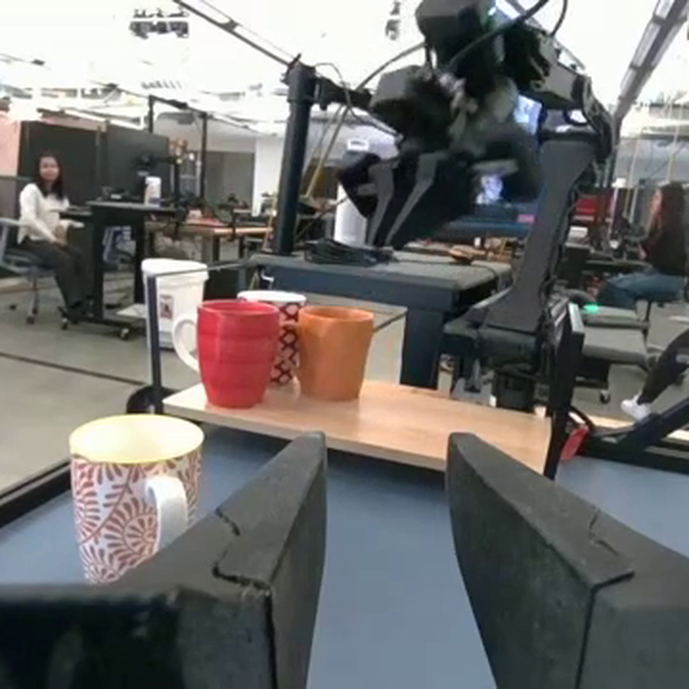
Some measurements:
Determine where the handle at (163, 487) lies with respect to the gripper's fingertips, reporting x, y, z in meters with camera axes x right, y up, z backward.
-0.110, -0.061, -0.256
Vector, fingertips to the red-and-white patterned mug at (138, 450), camera axes x right, y up, z backward, meters.
-0.131, -0.043, -0.275
